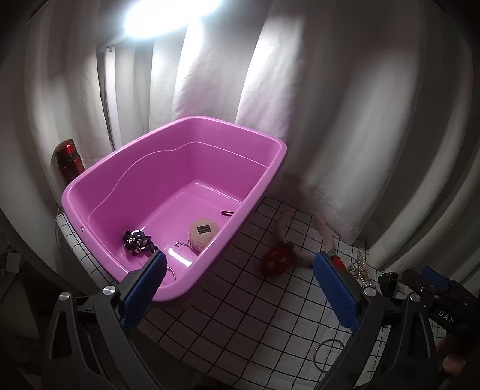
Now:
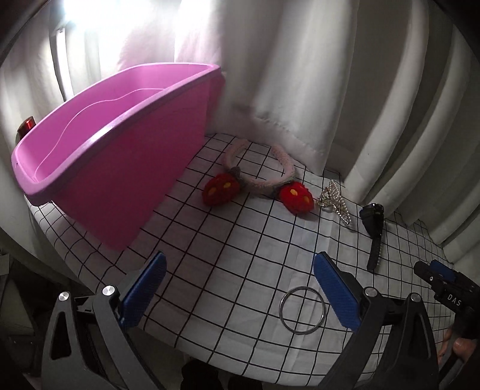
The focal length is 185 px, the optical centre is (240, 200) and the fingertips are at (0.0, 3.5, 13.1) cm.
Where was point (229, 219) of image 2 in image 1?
[281, 286]
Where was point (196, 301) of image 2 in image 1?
[254, 351]
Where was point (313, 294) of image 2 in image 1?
[338, 344]
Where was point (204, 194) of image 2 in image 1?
[262, 264]
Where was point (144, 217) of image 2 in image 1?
[209, 281]
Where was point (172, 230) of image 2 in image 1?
[234, 294]
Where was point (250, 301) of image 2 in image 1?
[294, 350]
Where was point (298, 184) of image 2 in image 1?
[336, 258]
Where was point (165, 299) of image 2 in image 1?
[228, 350]
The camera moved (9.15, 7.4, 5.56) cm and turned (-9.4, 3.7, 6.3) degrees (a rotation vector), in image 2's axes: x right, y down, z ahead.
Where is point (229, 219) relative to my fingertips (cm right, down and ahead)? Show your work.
In image 1: (281, 286)
Lens distortion: too large to triangulate
Depth by eye ~ 30.4 cm
Right of the camera = (x - centre x) * depth / focal length = (229 - 240) * 30.4 / 185 = -1.8 cm
Down from the camera = (y - centre y) * depth / focal length = (219 - 200) * 30.4 / 185 = 3.1 cm
Offset = (right, down, depth) - fingertips = (-1.8, 3.1, 30.4) - (0.0, 3.5, 13.1) = (-1.8, -0.4, 17.3) cm
Between the fingers? no
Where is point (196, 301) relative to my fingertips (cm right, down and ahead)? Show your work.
In image 1: (254, 351)
Lens distortion: too large to triangulate
Depth by eye ~ 21.7 cm
Right of the camera ~ -5.9 cm
Down from the camera ~ 13.7 cm
Offset = (right, down, depth) - fingertips = (-5.9, 13.7, 21.7) - (0.0, 3.5, 13.1) = (-5.9, 10.2, 8.6) cm
Between the fingers? no
